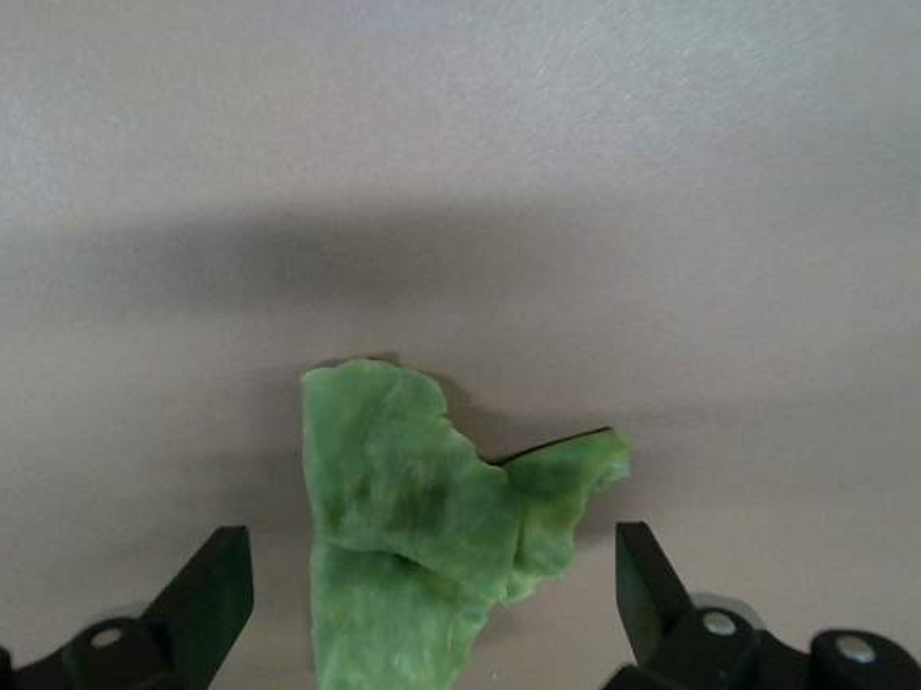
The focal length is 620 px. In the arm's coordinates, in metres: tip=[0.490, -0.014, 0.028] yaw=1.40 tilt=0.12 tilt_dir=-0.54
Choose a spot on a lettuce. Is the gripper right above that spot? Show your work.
Lettuce: at (425, 538)
Spot straight below the gripper: (444, 478)
Error right in the picture ≈ -0.006 m
Error up in the picture ≈ -0.019 m
Picture right, in the arm's axes = (cos(yaw), sin(yaw)) = (cos(1.40), sin(1.40)) = (0.170, 0.985)
Picture up, in the arm's axes = (-sin(yaw), cos(yaw)) = (-0.985, 0.170)
Move = error right * picture right + error up * picture up = -0.006 * (0.170, 0.985) + (-0.019) * (-0.985, 0.170) = (0.018, -0.009) m
Goal = tip + move = (0.490, -0.014) + (0.018, -0.009) = (0.508, -0.023) m
Distance to move = sqrt(0.018^2 + (-0.009)^2) = 0.02012 m
Lined up (within 0.02 m)? 0.02012 >= 0.02, so no
